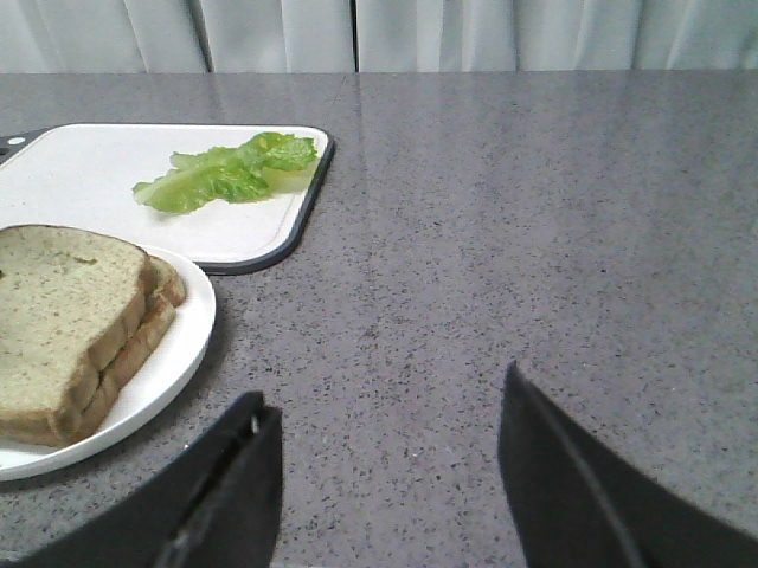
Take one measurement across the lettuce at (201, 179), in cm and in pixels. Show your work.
True span ≈ 14.9 cm
Endpoints: (134, 195), (315, 154)
Apparent span = sqrt((315 - 134)^2 + (195 - 154)^2) = 186 px
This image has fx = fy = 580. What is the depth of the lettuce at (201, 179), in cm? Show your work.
Distance from the camera = focal length * true span / apparent span = 580 * 14.9 / 186 = 46.5 cm
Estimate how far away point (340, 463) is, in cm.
28.4
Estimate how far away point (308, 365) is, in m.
0.337
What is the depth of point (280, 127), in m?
0.598
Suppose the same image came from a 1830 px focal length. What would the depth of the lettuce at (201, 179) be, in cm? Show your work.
Distance from the camera = focal length * true span / apparent span = 1830 * 14.9 / 186 = 146.6 cm
